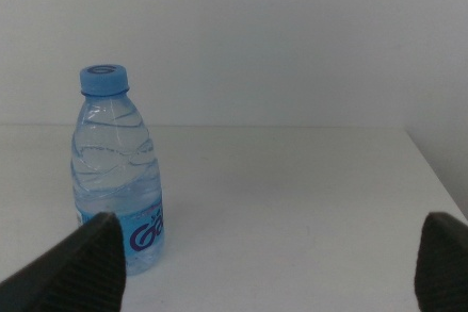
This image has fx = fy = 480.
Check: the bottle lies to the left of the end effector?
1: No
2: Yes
2
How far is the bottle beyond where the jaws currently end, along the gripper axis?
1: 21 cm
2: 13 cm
1
